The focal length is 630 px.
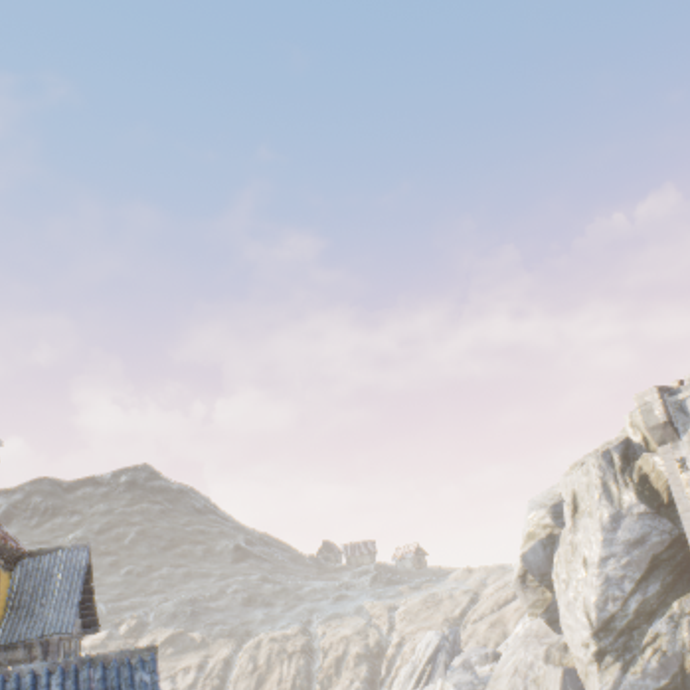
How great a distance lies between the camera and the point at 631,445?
39.4 metres

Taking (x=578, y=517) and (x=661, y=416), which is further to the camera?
(x=578, y=517)

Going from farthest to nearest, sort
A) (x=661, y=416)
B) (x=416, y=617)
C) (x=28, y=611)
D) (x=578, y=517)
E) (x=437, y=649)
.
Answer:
(x=416, y=617) > (x=437, y=649) > (x=578, y=517) > (x=661, y=416) > (x=28, y=611)

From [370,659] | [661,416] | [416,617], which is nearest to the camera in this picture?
[661,416]

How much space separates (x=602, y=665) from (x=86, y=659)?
34.4 meters

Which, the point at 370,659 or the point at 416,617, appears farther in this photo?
the point at 416,617

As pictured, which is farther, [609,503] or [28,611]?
[609,503]

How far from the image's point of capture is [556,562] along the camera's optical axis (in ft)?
142

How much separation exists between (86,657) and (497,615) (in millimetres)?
65670

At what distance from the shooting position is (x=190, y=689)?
67050mm

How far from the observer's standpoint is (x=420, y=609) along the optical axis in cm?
7855

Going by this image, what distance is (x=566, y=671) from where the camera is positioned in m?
39.5

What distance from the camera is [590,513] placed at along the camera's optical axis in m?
38.7

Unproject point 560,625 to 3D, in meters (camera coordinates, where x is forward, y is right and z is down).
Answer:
(43.68, 14.81, 19.37)

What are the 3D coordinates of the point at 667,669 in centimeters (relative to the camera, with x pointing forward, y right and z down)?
(3300, 1671, 1687)

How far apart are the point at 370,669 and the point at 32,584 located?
52.3m

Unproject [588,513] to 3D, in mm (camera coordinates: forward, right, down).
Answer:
(38932, 14904, 10362)

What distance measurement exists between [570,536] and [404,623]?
1611 inches

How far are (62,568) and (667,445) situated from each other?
2903cm

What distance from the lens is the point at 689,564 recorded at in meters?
34.2

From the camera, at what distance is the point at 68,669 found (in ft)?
30.1

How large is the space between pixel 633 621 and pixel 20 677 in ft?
113

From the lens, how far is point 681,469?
3250cm
